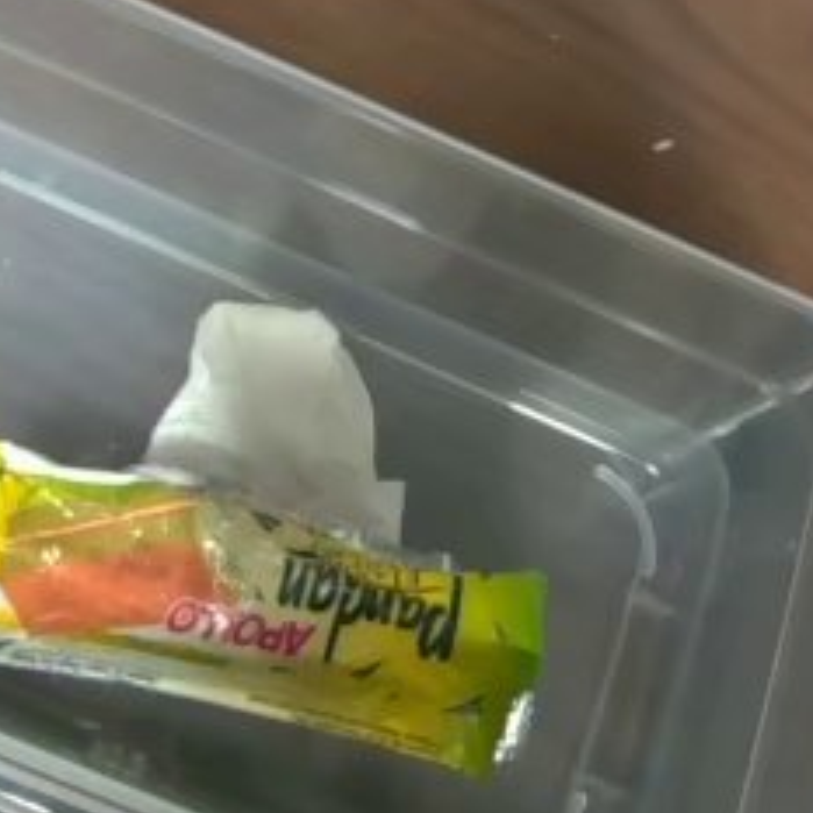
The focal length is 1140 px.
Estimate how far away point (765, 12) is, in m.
0.40
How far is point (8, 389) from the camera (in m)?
0.29
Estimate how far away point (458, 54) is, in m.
0.36
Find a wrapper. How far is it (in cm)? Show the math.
Position in the image: (120, 577)
Edge pixels: (216, 700), (261, 509)
Apparent size = sqrt((261 - 216)^2 + (700 - 509)^2) = 196 px
Actual size ≈ 4.1 cm
Depth = focal length * actual size / apparent size = 1140 * 4.1 / 196 = 23.8 cm
